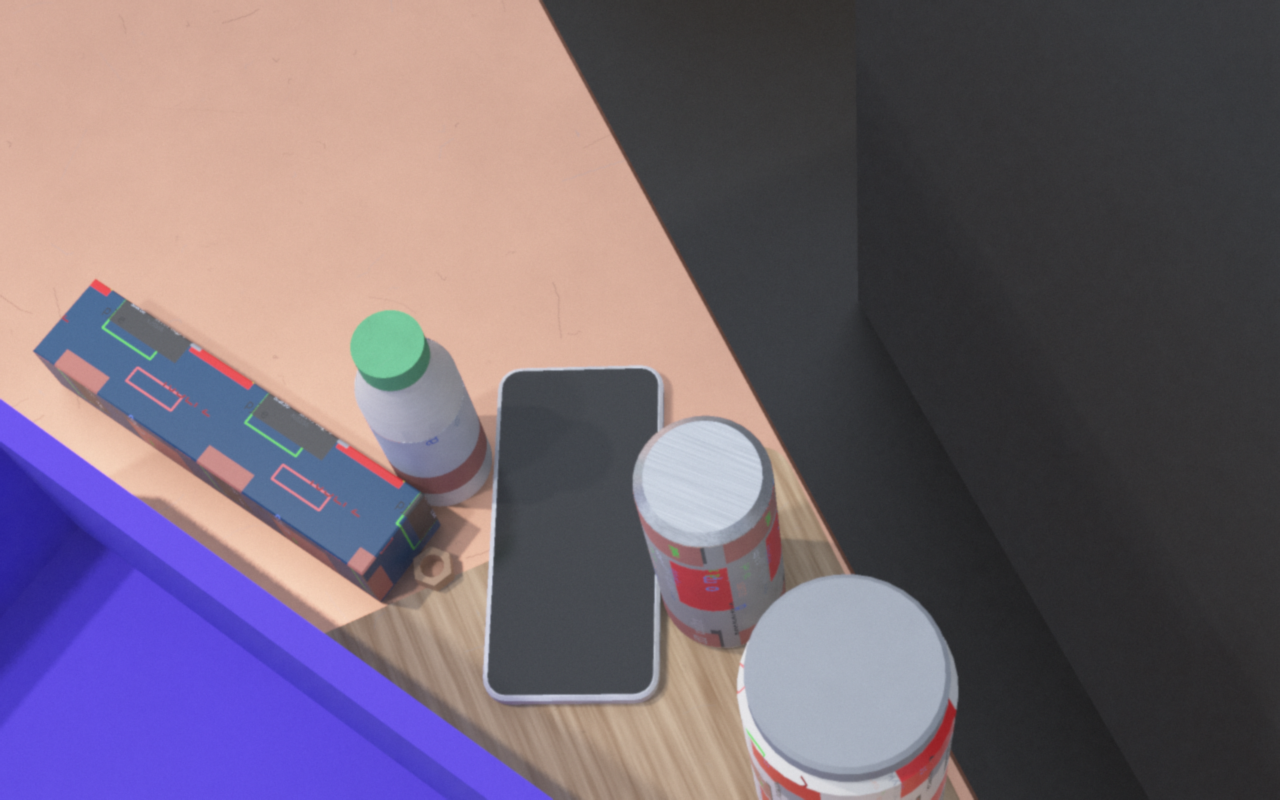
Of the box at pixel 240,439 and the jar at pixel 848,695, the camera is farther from the box.
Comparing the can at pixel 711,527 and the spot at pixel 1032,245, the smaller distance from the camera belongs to the can at pixel 711,527.
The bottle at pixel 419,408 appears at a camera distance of 84 centimeters.
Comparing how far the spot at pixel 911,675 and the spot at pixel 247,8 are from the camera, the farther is the spot at pixel 247,8.
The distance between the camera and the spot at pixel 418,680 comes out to 89 centimeters.
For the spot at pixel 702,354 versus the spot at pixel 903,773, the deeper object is the spot at pixel 702,354.
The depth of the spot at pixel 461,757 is 75 centimeters.
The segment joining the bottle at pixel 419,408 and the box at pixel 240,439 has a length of 11 centimeters.
